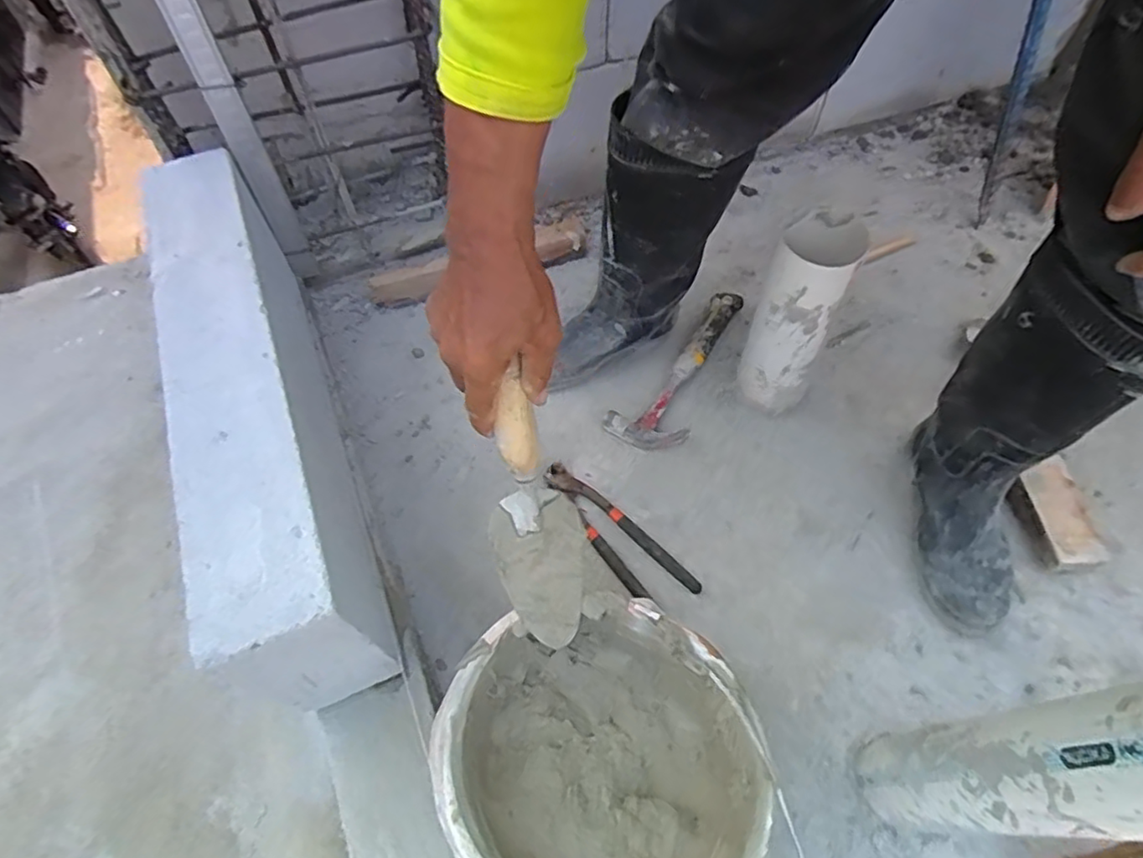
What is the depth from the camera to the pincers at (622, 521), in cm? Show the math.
Edge pixels: (547, 468), (702, 585)
Actual size across the line of sight ≈ 22.0 cm
Apparent size = √((702 − 547)² + (585 − 468)²) = 194 px
Focal length ≈ 630 px
Depth = focal length × actual size ÷ apparent size = 630 × 22.0 ÷ 194 = 71.4 cm
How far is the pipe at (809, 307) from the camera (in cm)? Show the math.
Edge pixels: (840, 208), (752, 405)
Actual size across the line of sight ≈ 24.4 cm
Apparent size = √((840 − 752)² + (405 − 208)²) = 216 px
Depth = focal length × actual size ÷ apparent size = 630 × 24.4 ÷ 216 = 71.2 cm
